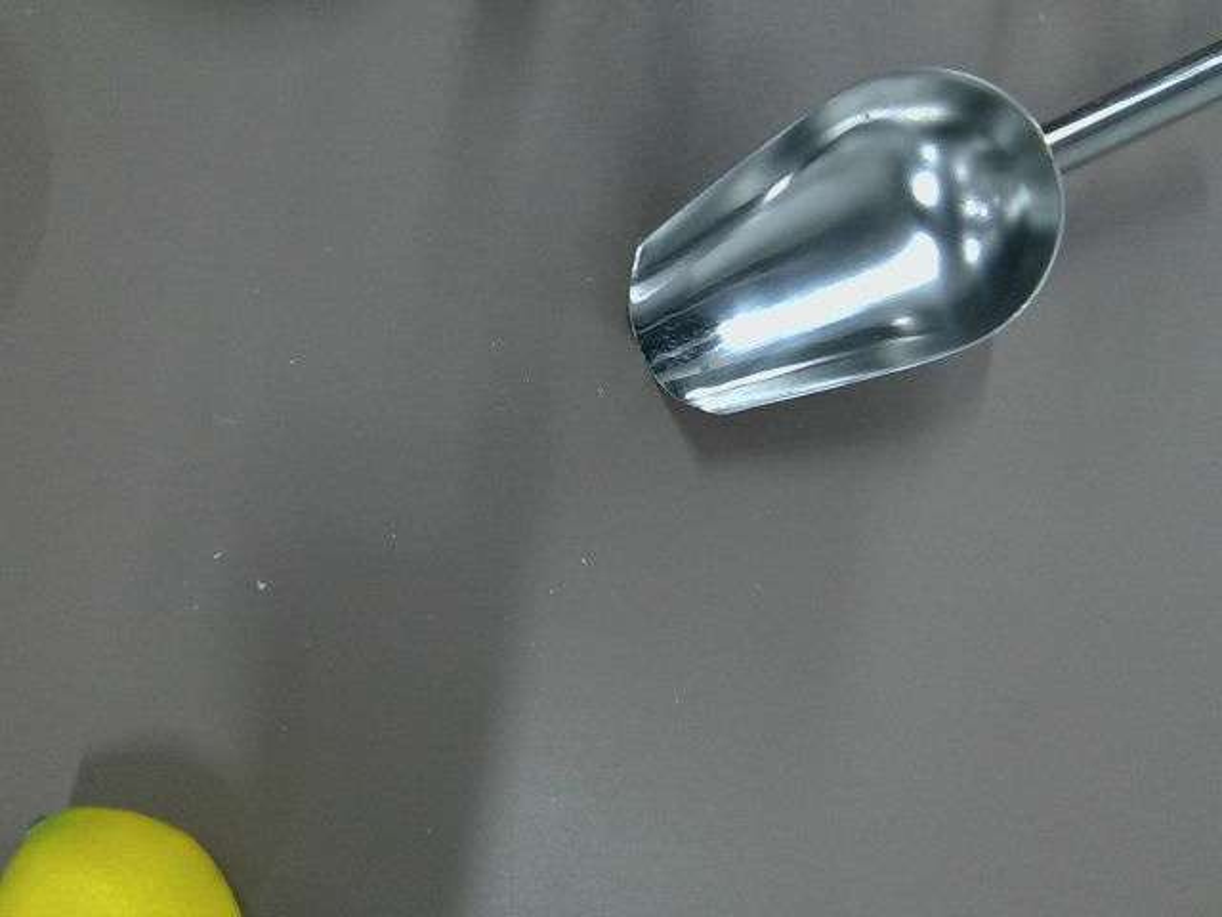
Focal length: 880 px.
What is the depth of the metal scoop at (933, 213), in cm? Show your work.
Physical size ≈ 9.8 cm
Edge pixels: (895, 75), (970, 344)
Size in the image = √((970 - 895)² + (344 - 75)²) = 279 px
Depth = focal length · physical size / size in the image = 880 · 9.8 / 279 = 30.9 cm
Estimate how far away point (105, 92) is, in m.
0.337
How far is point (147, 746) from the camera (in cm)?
32.3
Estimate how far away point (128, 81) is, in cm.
33.8
